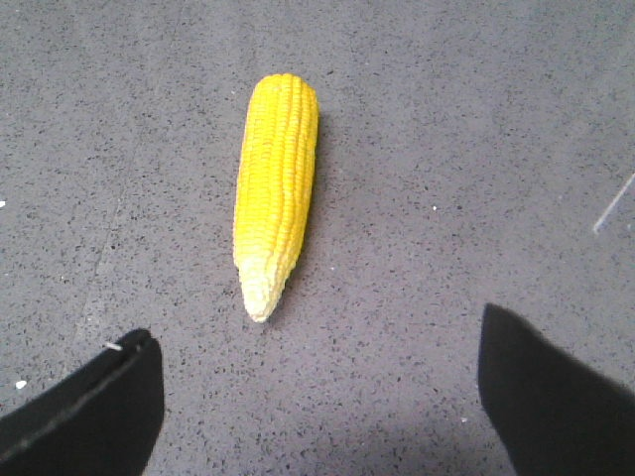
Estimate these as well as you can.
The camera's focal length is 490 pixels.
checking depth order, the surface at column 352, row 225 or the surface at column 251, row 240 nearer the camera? The nearer one is the surface at column 251, row 240.
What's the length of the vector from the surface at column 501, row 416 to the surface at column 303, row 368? I'd say 18.0 centimetres.
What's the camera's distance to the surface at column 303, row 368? The camera is 27.6 centimetres from the surface at column 303, row 368.
